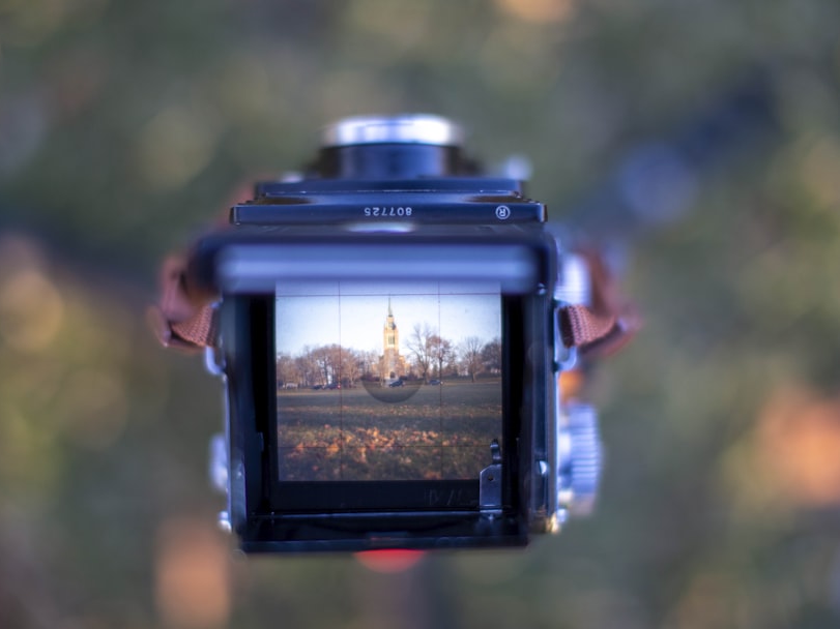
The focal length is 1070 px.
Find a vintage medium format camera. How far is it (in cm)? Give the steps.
Pixel: (397, 351)
Opposite edges: (353, 118), (431, 546)
Apparent size = sqrt((431 - 353)^2 + (546 - 118)^2) = 435 px
Physical size ≈ 10.0 cm
Distance = focal length * physical size / apparent size = 1070 * 10.0 / 435 = 24.6 cm
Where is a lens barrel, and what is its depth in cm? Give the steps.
Pixel: (392, 149)
Opposite edges: (319, 153), (460, 149)
Apparent size = sqrt((460 - 319)^2 + (153 - 149)^2) = 141 px
Physical size ≈ 3.6 cm
Distance = focal length * physical size / apparent size = 1070 * 3.6 / 141 = 27.3 cm
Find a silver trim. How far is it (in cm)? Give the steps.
Pixel: (393, 130)
Opposite edges: (323, 131), (461, 129)
Apparent size = sqrt((461 - 323)^2 + (131 - 129)^2) = 138 px
Physical size ≈ 3.6 cm
Distance = focal length * physical size / apparent size = 1070 * 3.6 / 138 = 27.9 cm
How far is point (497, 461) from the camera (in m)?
0.250
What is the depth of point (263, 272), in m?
0.214
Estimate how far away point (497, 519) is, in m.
0.252
